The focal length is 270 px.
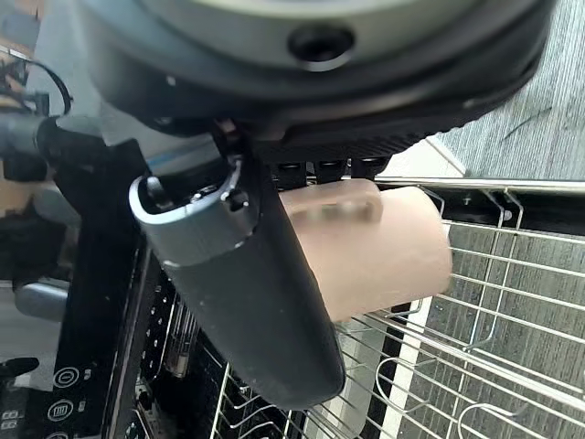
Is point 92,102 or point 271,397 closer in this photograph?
point 271,397

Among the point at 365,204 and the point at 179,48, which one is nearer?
the point at 179,48

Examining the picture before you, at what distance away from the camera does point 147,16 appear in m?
0.040

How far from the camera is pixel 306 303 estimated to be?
0.069 meters

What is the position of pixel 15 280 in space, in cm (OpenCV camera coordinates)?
(-14.3, 2.6, 14.2)

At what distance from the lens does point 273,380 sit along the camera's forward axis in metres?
0.076

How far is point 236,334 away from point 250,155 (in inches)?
1.67

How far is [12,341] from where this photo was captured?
0.145m

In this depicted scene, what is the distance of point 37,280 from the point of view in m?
0.148

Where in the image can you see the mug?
[383, 245]

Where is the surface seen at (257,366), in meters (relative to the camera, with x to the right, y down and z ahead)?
(-0.009, 0.036, 0.073)

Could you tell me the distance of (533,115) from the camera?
563 millimetres

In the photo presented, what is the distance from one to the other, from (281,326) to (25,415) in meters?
0.195

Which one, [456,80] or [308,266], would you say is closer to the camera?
[456,80]

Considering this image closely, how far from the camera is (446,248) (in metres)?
0.146

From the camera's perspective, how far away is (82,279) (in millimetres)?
164

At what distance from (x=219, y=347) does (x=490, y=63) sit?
8.1 centimetres

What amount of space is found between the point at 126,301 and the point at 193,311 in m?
0.154
